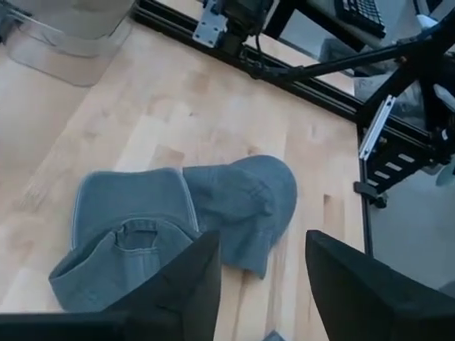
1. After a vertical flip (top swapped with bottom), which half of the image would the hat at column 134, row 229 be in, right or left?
Left.
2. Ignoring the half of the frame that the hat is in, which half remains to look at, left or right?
Right.
